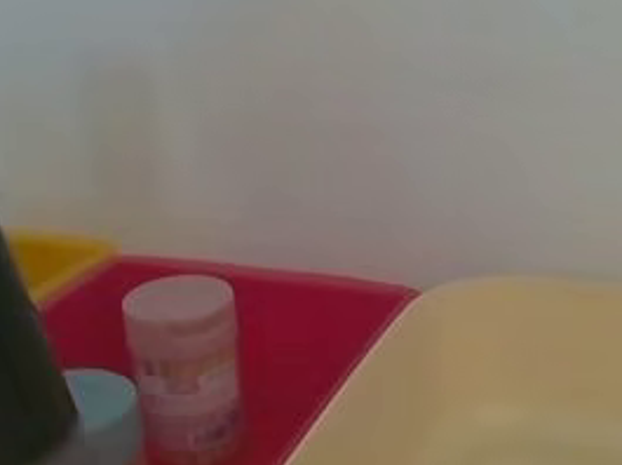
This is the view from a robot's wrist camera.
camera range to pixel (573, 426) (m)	0.432
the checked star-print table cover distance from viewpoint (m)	no checked star-print table cover visible
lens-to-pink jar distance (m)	0.404
